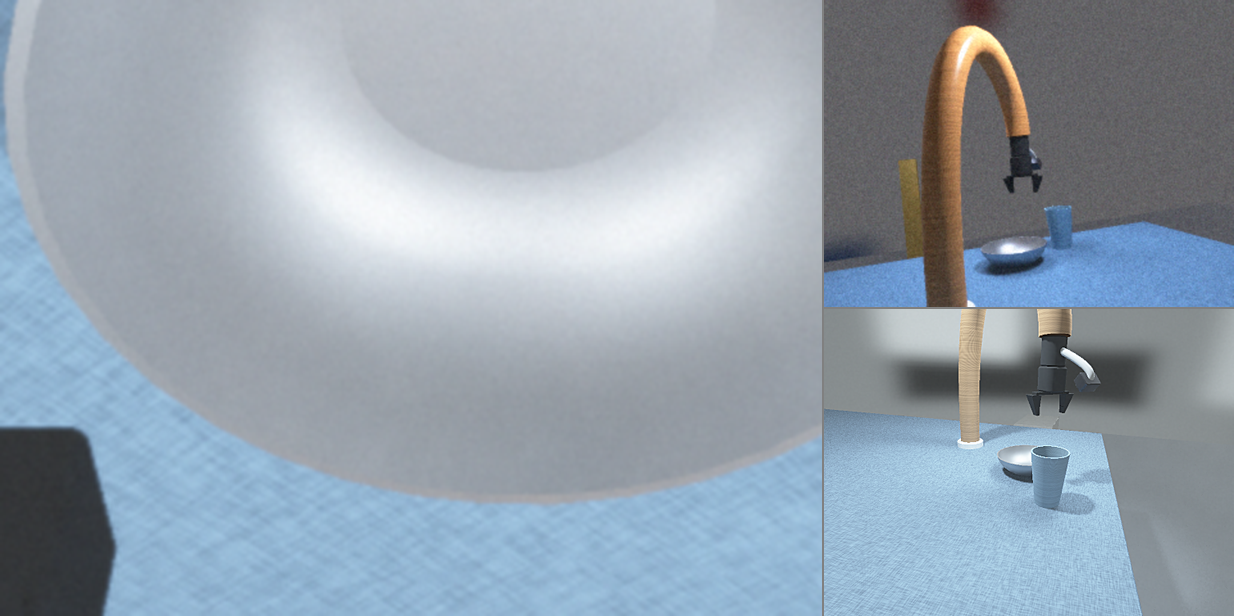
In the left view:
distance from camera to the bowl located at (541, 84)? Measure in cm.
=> It's about 28.5 cm away.
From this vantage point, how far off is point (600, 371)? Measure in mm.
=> I'd estimate 309 mm.
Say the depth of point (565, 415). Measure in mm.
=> Depth: 309 mm.
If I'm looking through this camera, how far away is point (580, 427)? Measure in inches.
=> Approximately 12.1 in.
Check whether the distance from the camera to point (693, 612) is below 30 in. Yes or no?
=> Yes.
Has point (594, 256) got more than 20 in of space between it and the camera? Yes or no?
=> No.
